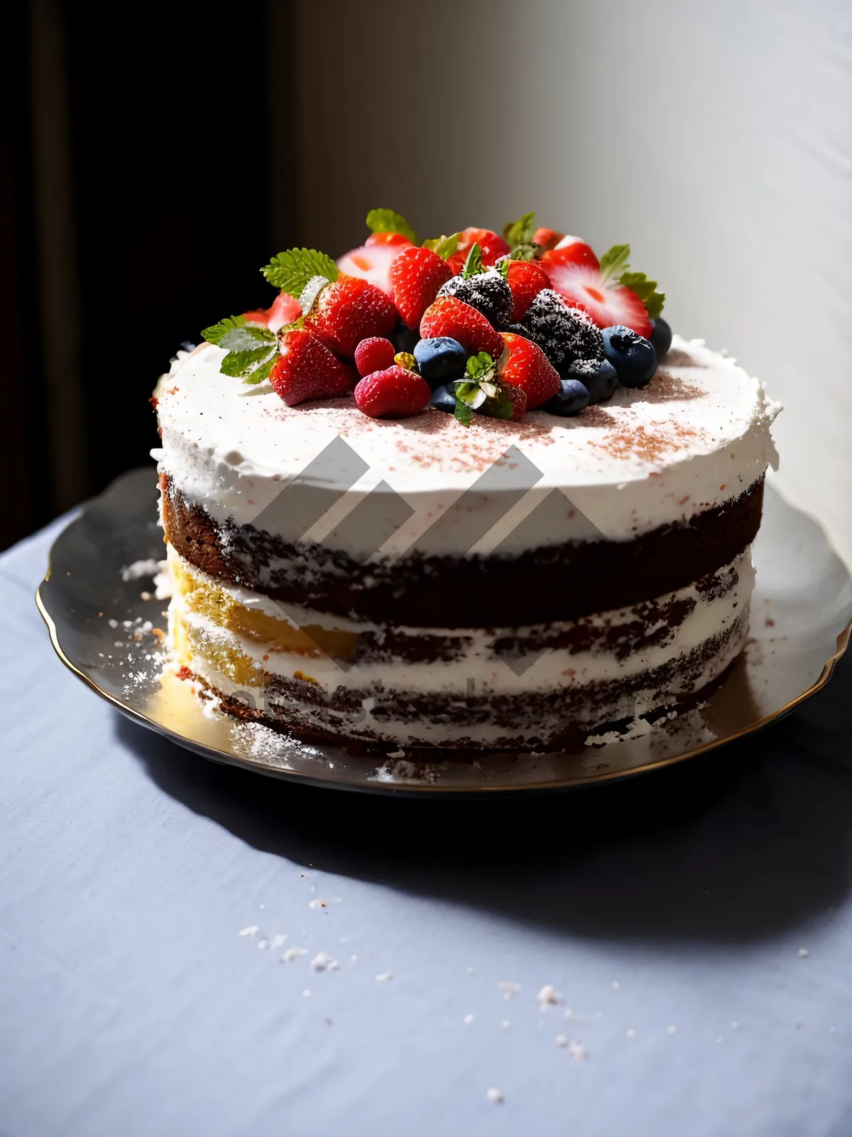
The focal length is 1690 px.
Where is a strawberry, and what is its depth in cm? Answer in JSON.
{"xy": [599, 295], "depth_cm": 54.0}
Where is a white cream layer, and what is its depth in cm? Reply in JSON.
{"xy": [444, 460], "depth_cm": 46.0}
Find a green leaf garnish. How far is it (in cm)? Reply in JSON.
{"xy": [299, 268], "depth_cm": 51.9}
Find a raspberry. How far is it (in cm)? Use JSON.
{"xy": [392, 394], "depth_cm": 47.9}
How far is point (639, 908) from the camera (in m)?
0.45
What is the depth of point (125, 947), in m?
0.43
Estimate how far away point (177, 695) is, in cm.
50.7
